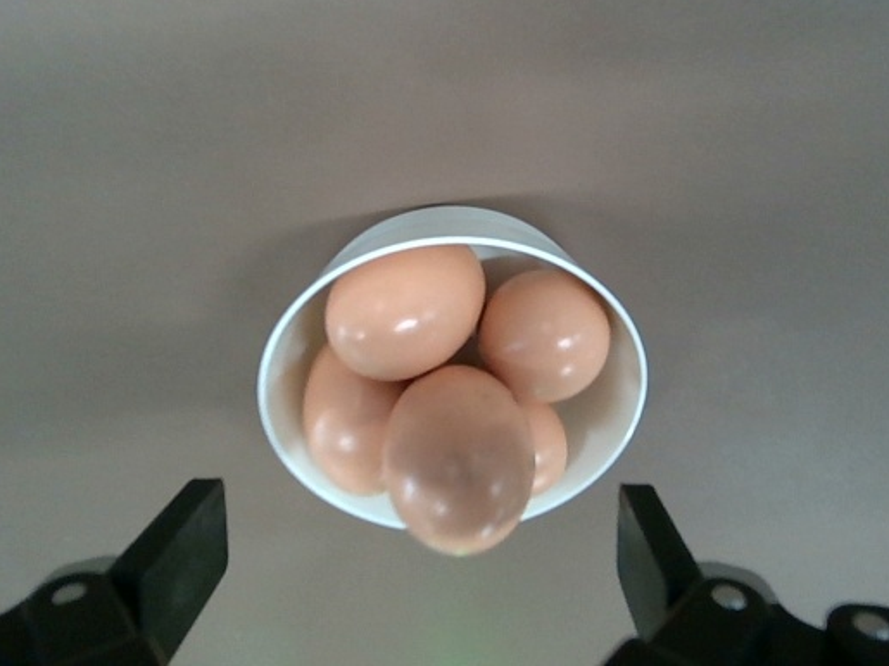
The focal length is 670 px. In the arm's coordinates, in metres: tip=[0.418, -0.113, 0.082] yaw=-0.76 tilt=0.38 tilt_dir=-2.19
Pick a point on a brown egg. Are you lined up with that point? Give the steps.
Brown egg: pixel (458, 449)
Spot straight below the gripper: (426, 454)
Offset right in the picture ≈ 0.009 m
Offset up in the picture ≈ 0.001 m
Picture right, in the arm's axes = (cos(yaw), sin(yaw)) = (cos(-0.76), sin(-0.76)) = (0.725, -0.689)
Picture up, in the arm's axes = (-sin(yaw), cos(yaw)) = (0.689, 0.725)
Move = offset right × picture right + offset up × picture up = 0.009 × (0.725, -0.689) + 0.001 × (0.689, 0.725) = (0.007, -0.005) m
New position = tip + move = (0.418, -0.113) + (0.007, -0.005) = (0.425, -0.118) m
Length of the move = √(0.007² + (-0.005)²) = 0.009 m
Lined up (within 0.02 m)? 0.009 < 0.02, so yes
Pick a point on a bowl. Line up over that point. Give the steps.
Bowl: pixel (599, 416)
Spot straight below the gripper: (426, 454)
Offset right in the picture ≈ 0.059 m
Offset up in the picture ≈ -0.027 m (as if seen from straight overhead; perspective puts the point's pixel above the landing spot)
Picture right, in the arm's axes = (cos(yaw), sin(yaw)) = (cos(-0.76), sin(-0.76)) = (0.725, -0.689)
Picture up, in the arm's axes = (-sin(yaw), cos(yaw)) = (0.689, 0.725)
Move = offset right × picture right + offset up × picture up = 0.059 × (0.725, -0.689) + (-0.027) × (0.689, 0.725) = (0.024, -0.060) m
New position = tip + move = (0.418, -0.113) + (0.024, -0.060) = (0.442, -0.173) m
Length of the move = √(0.024² + (-0.060)²) = 0.065 m
Already lined up (within 0.02 m)? 0.065 ≥ 0.02, so no
